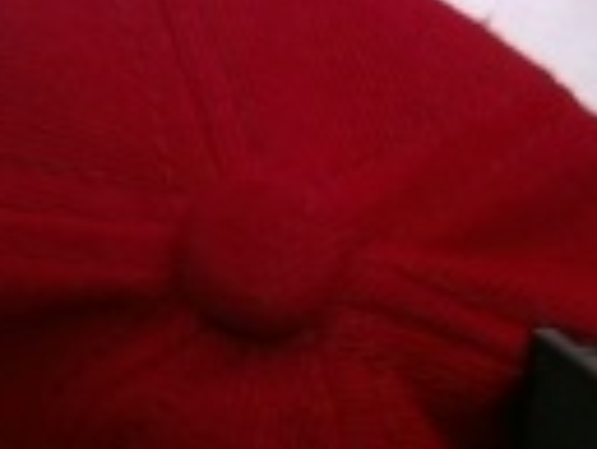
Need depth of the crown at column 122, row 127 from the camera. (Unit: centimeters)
11.1 cm.
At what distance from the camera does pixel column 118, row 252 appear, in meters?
Maybe 0.099 m.
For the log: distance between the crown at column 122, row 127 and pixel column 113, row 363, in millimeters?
The distance is about 28 mm.
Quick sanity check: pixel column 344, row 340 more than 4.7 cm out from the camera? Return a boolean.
true
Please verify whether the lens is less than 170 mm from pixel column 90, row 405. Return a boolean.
true
